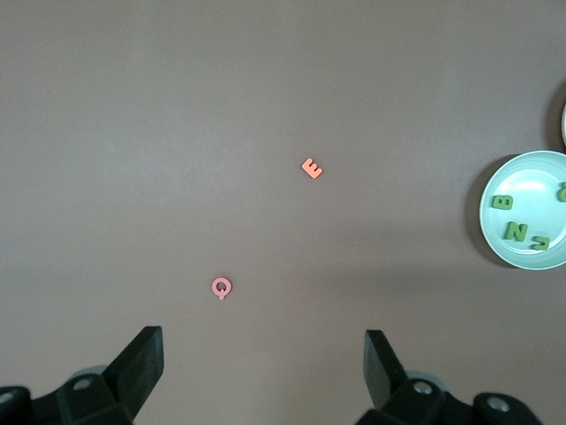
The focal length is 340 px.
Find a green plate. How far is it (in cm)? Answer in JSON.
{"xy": [523, 198], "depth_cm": 58.3}
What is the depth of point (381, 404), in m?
0.118
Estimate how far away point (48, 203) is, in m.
0.594
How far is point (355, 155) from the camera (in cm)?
58.5
